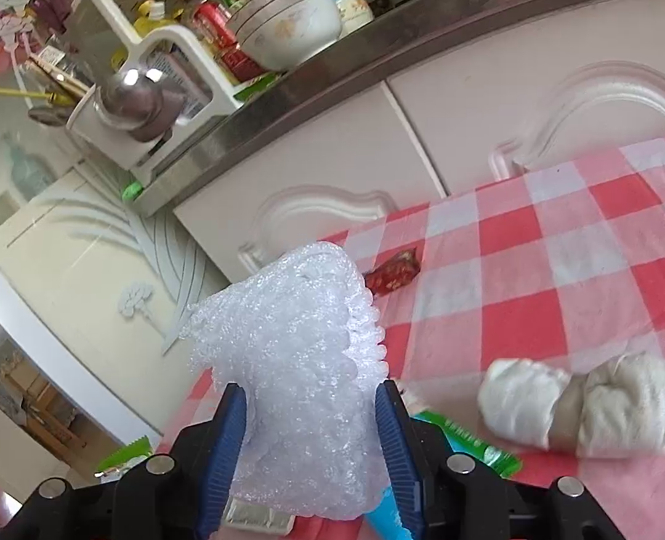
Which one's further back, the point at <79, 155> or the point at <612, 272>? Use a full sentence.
Of the point at <79, 155> and the point at <612, 272>, the one sitting further away is the point at <79, 155>.
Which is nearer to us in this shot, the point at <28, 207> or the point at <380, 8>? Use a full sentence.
The point at <28, 207> and the point at <380, 8> differ in depth, and the closer of them is the point at <28, 207>.
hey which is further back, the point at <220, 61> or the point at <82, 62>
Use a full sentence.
Of the point at <220, 61> and the point at <82, 62>, the one farther from the camera is the point at <220, 61>.
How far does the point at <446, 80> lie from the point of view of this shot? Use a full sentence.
Seen from the camera, the point at <446, 80> lies at a depth of 32.4 cm.
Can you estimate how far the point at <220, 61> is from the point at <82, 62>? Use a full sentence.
A string stretched from the point at <82, 62> to the point at <220, 61> would measure 21.0 cm.
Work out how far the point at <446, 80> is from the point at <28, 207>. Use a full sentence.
The estimated distance from the point at <28, 207> to the point at <446, 80> is 60.7 cm.
